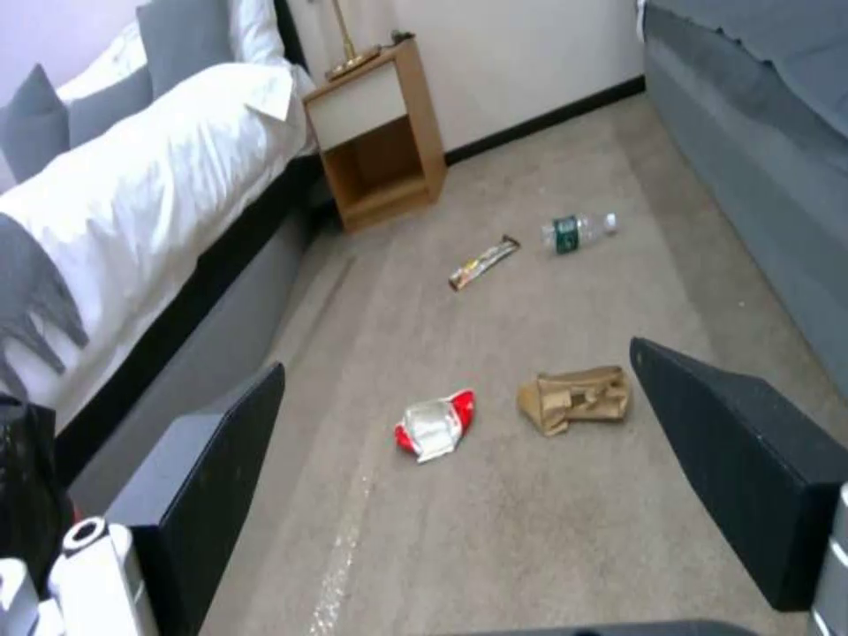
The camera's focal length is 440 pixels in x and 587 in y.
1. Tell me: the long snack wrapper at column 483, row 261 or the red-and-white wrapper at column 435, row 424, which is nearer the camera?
the red-and-white wrapper
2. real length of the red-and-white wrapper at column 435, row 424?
0.148 m
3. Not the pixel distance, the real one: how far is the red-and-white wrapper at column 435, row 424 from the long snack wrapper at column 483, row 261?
0.506 m
